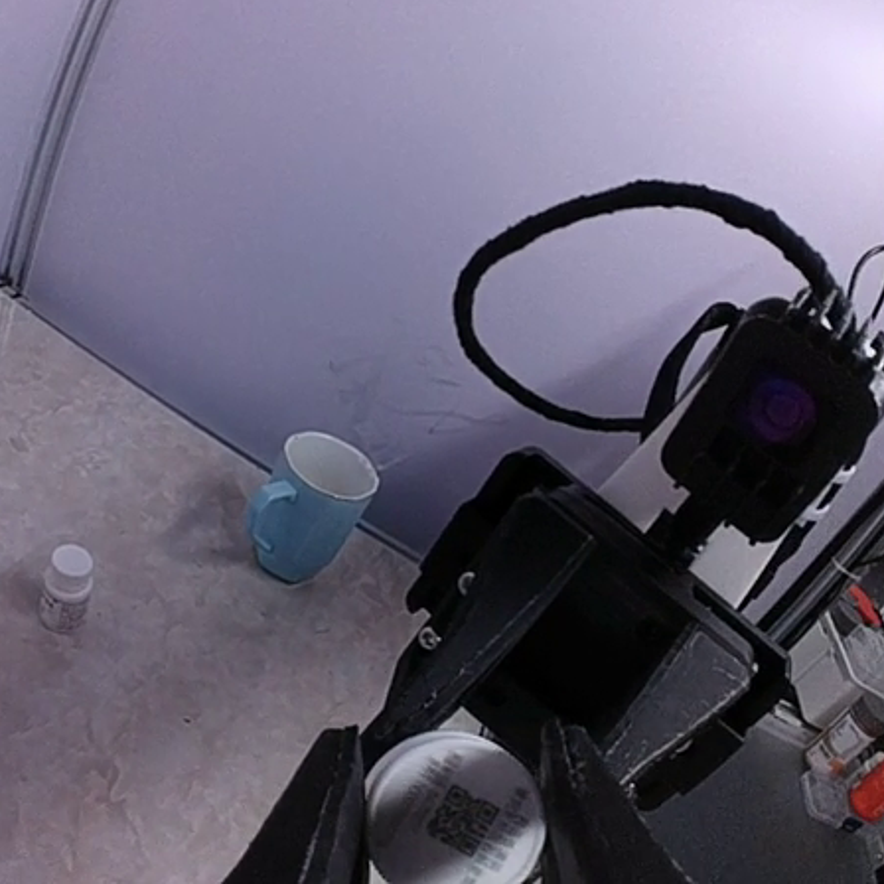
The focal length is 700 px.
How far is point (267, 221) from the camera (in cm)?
69.4
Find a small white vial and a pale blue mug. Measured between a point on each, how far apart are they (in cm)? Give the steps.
Small white vial: pixel (68, 585), depth ≈ 39.8 cm
Pale blue mug: pixel (312, 510), depth ≈ 52.5 cm
Offset in the image plane ≈ 14.8 cm
Depth offset = 52.5 - 39.8 = 12.7 cm
Total distance = sqrt(offset in the image plane^2 + depth offset^2) = sqrt(14.8^2 + 12.7^2) = 19.5 cm
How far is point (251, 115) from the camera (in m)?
0.657
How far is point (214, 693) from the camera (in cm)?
44.4
